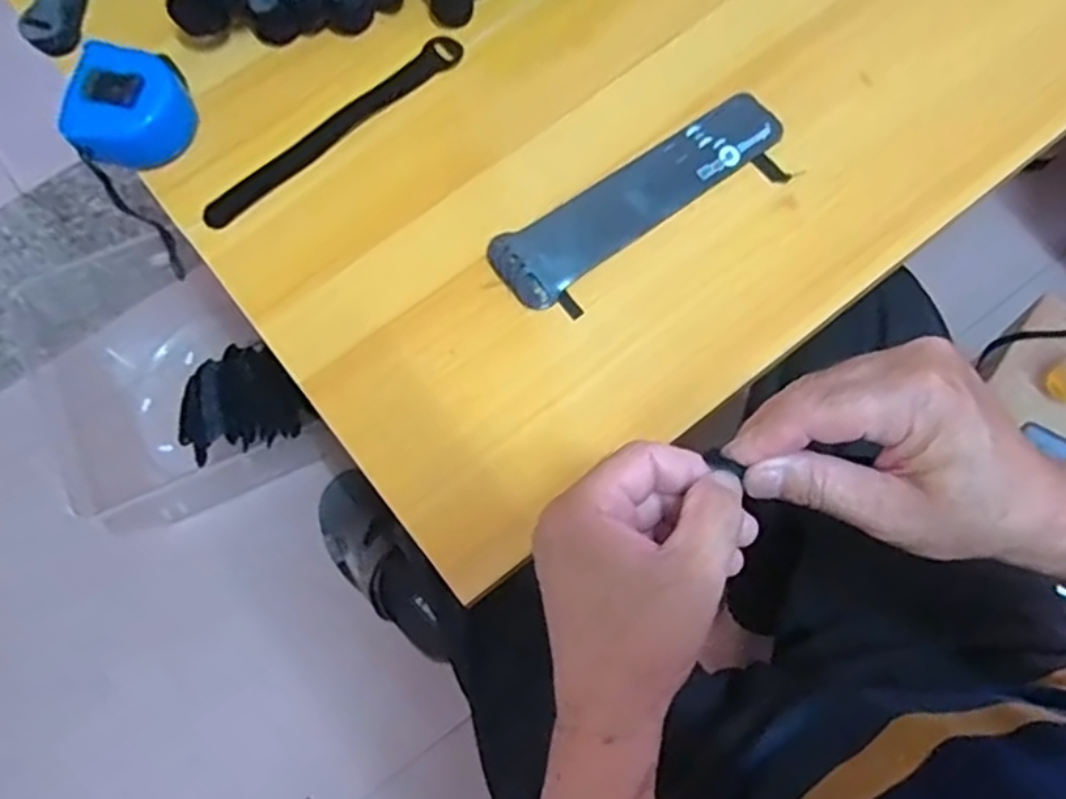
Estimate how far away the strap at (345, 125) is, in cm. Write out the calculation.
Endpoints: (204, 221), (458, 43)
True size ≈ 20.0 cm
Size in pixels = √((458 - 204)² + (221 - 43)²) = 310 px
Focal length ≈ 770 px
Depth = focal length · true size / size in pixels = 770 · 20.0 / 310 = 49.7 cm
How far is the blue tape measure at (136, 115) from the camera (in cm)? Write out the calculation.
Endpoints: (58, 116), (199, 117)
True size ≈ 8.9 cm
Size in pixels = √((199 - 58)² + (117 - 116)²) = 141 px
Depth = focal length · true size / size in pixels = 770 · 8.9 / 141 = 48.6 cm
